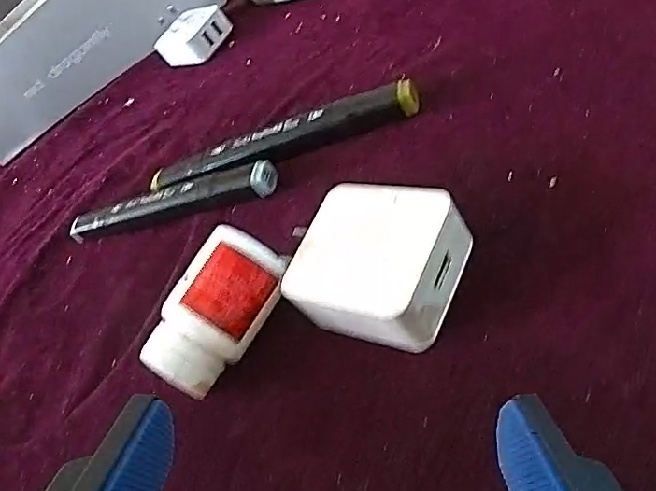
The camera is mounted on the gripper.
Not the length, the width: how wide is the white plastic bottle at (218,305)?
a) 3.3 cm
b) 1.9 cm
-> a) 3.3 cm
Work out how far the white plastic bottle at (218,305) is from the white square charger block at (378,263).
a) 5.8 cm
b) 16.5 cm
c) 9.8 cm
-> a) 5.8 cm
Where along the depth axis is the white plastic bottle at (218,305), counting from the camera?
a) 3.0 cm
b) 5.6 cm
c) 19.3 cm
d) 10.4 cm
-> c) 19.3 cm
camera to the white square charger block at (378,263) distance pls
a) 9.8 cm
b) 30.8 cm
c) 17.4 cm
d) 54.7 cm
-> c) 17.4 cm
